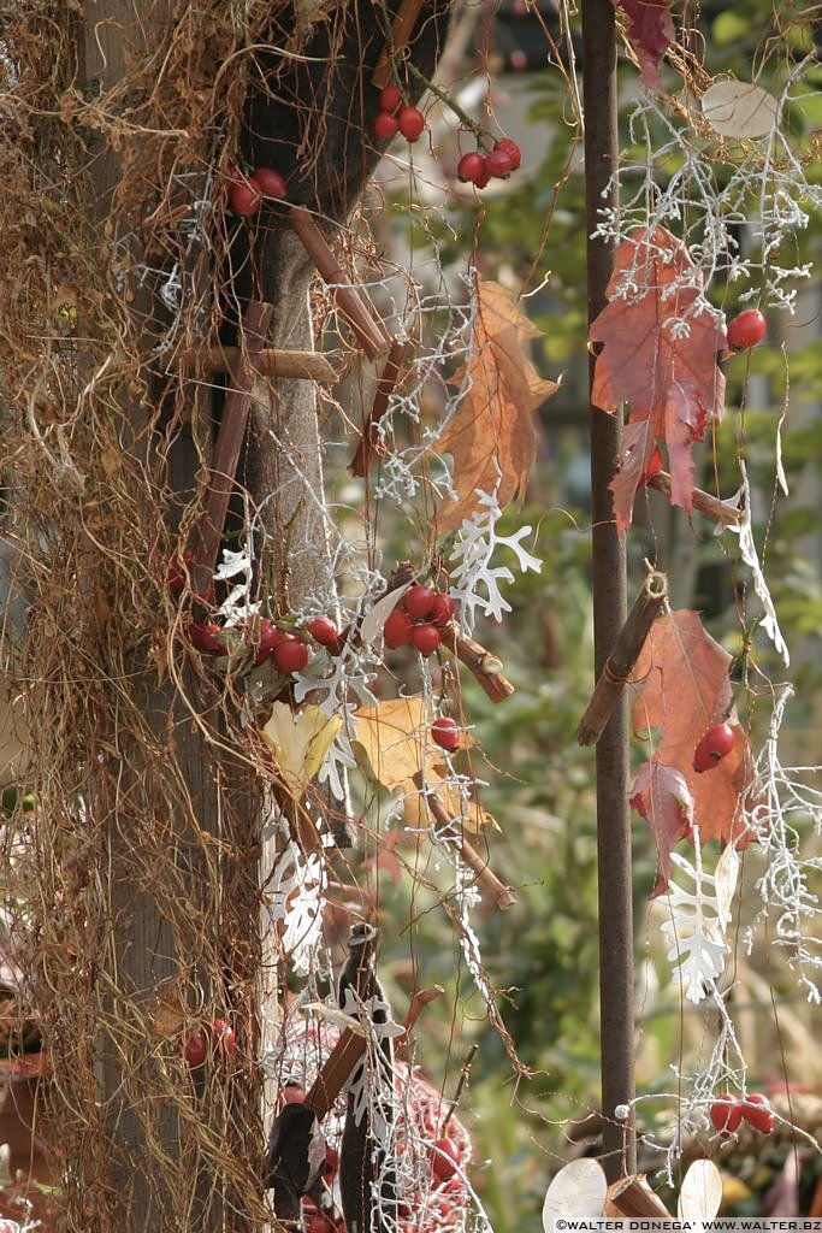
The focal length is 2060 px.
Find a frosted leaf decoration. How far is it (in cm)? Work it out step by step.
Pixel: (699, 924)
Edges: (695, 1004), (696, 829)
Size in the image = √((696 − 695)² + (1004 − 829)²) = 175 px
Real size ≈ 8.3 cm
Depth = focal length × real size / size in the image = 2060 × 8.3 / 175 = 97.7 cm
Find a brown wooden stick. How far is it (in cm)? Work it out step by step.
Pixel: (228, 446)
Edges: (196, 594), (258, 302)
Size in the image = √((258 − 196)² + (594 − 302)²) = 299 px
Real size ≈ 14.6 cm
Depth = focal length × real size / size in the image = 2060 × 14.6 / 299 = 100.6 cm
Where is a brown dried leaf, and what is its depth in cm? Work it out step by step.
Pixel: (494, 409)
Edges: (459, 525), (510, 296)
Size in the image = √((510 − 459)² + (525 − 296)²) = 235 px
Real size ≈ 11.7 cm
Depth = focal length × real size / size in the image = 2060 × 11.7 / 235 = 102.6 cm
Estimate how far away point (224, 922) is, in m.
1.019
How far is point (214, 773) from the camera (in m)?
1.017
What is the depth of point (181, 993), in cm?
100.6
